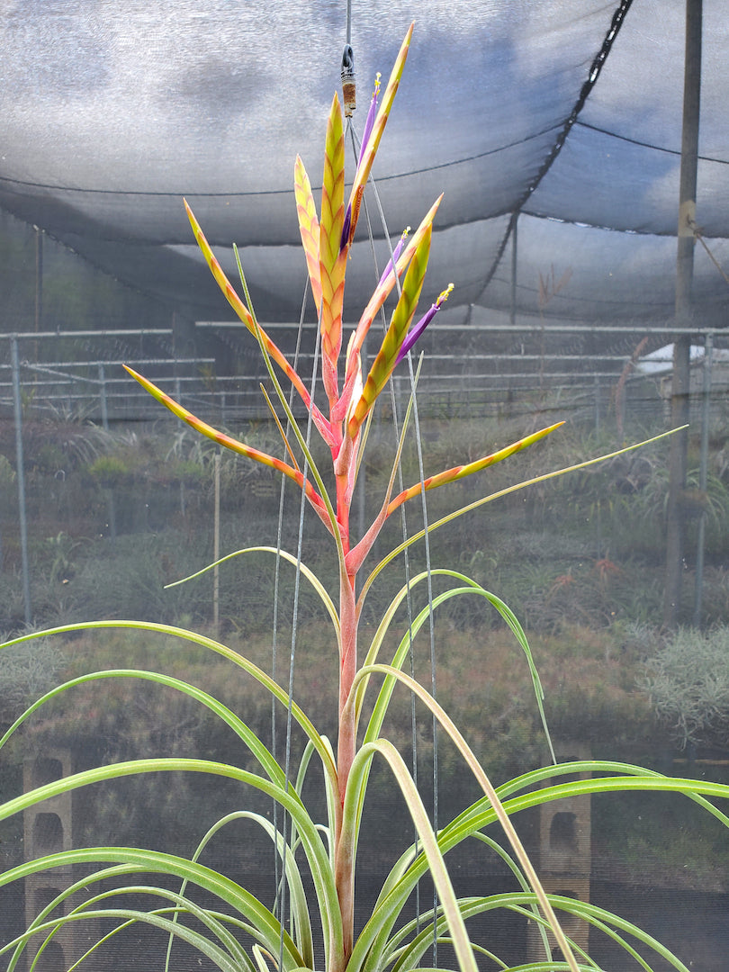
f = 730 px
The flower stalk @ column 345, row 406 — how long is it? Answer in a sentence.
I'd guess 0.46 m.
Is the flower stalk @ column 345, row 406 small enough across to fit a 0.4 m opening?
Yes
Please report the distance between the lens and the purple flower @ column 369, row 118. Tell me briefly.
Somewhere near 0.35 m.
